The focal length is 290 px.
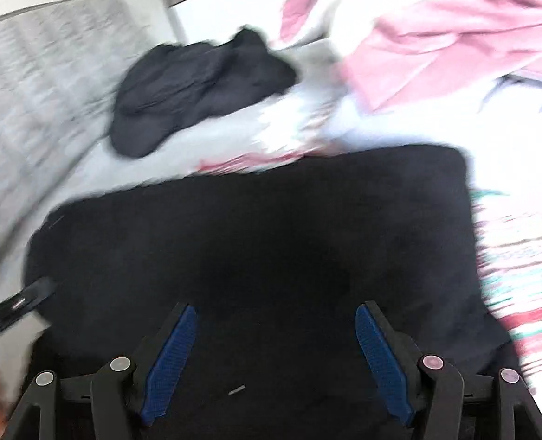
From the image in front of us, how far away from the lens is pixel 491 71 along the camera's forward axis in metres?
0.21

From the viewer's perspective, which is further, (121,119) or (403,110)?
(121,119)

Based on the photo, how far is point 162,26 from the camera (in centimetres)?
145.4

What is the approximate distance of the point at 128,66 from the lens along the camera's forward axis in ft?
3.16

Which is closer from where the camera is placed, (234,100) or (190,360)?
(190,360)

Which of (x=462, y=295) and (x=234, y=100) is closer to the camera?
(x=462, y=295)

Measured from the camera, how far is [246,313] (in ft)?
0.81

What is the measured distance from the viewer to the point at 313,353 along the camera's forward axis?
0.673 ft

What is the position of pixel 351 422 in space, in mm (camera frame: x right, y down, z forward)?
(56, 141, 158)

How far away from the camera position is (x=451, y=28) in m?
0.22

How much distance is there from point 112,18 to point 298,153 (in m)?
1.19

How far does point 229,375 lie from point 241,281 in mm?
92

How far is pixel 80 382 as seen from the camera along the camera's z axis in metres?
0.06

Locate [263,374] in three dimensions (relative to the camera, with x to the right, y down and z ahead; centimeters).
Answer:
(-0.6, 12.1, 20.2)

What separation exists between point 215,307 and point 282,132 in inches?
13.23

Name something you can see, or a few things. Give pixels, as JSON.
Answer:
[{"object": "large black jacket", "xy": [276, 231]}]

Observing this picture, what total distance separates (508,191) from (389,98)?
16.9 cm

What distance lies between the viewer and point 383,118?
0.854ft
